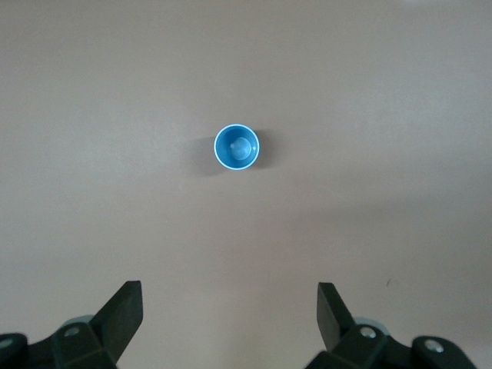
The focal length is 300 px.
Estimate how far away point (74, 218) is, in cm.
62.6
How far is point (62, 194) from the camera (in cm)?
62.1
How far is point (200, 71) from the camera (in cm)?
59.7
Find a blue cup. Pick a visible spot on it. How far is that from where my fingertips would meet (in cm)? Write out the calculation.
Where the fingertips would meet: pixel (229, 300), depth ~ 16.4 cm
Blue cup: pixel (236, 145), depth ~ 59.2 cm
Forward = object depth - fingertip depth = 59.2 - 16.4 = 42.8 cm
Right of the fingertips ~ -1.3 cm
Down from the fingertips ~ -14.6 cm
Straight-line distance = sqrt(forward**2 + right**2 + down**2) = sqrt(42.8**2 + (-1.3)**2 + (-14.6)**2) = 45.2 cm
